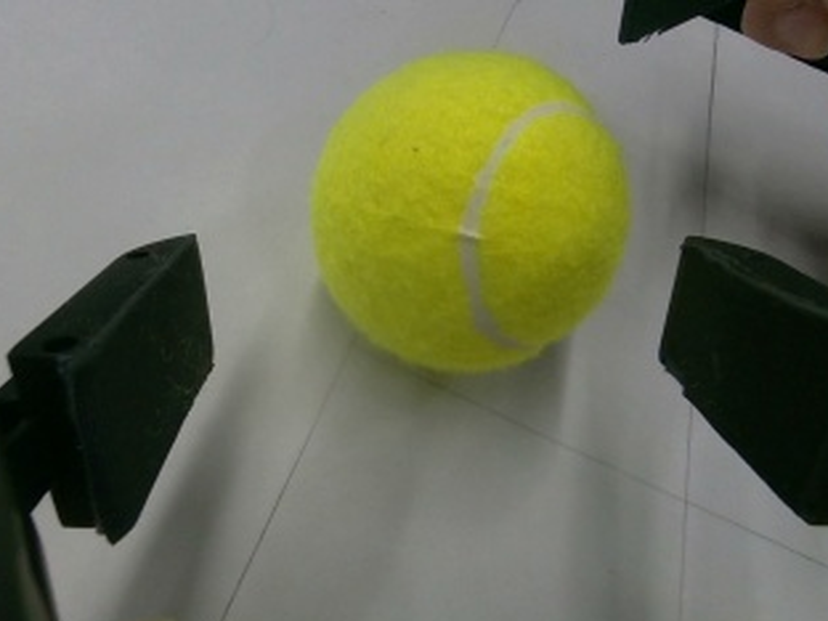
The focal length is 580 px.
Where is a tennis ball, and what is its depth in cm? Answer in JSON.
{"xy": [468, 197], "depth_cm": 9.5}
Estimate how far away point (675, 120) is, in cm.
23.6
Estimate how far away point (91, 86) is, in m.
0.161
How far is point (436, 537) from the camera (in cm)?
12.3
